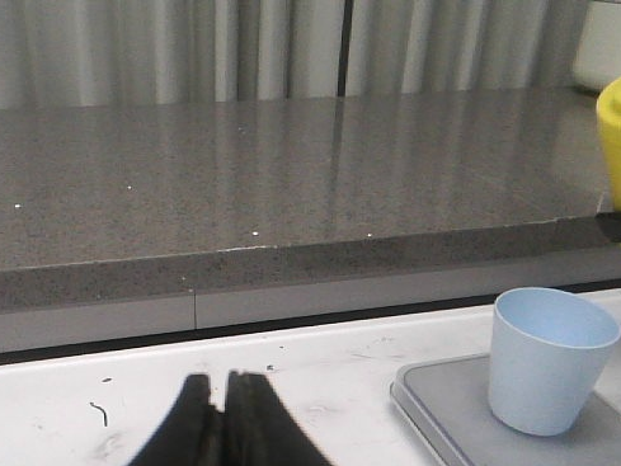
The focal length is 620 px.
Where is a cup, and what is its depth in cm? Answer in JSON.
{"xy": [549, 390], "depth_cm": 40.9}
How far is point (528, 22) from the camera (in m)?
1.228
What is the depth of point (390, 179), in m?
0.754
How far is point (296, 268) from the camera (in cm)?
59.7
